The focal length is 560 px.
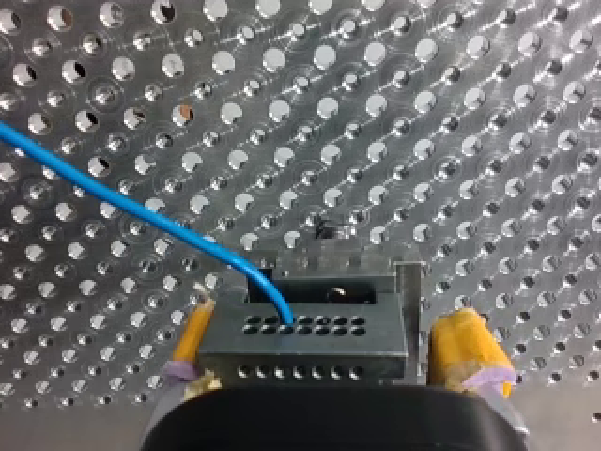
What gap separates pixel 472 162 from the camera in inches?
9.49

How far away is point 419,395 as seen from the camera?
89 millimetres

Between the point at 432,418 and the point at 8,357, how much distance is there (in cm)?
27.6

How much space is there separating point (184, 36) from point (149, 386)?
0.590ft

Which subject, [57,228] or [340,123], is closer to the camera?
[340,123]

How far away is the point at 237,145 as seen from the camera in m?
0.24

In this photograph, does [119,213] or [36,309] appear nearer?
[119,213]

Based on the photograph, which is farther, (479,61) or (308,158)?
(308,158)

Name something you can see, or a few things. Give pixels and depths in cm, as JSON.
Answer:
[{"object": "dark grey connector", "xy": [305, 337], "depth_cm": 12.4}]

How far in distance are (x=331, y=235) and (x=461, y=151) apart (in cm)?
6.8

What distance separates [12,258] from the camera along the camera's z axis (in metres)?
0.27

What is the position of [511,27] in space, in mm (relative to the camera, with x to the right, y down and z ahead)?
(81, -76, 217)

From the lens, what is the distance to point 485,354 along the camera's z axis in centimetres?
11.5

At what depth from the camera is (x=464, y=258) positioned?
261 millimetres

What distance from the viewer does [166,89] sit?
0.23 meters

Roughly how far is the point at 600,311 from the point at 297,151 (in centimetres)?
16.9

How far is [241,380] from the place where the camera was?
12.6cm

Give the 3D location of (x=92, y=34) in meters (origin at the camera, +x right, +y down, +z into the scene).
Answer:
(-0.080, -0.074, 0.226)
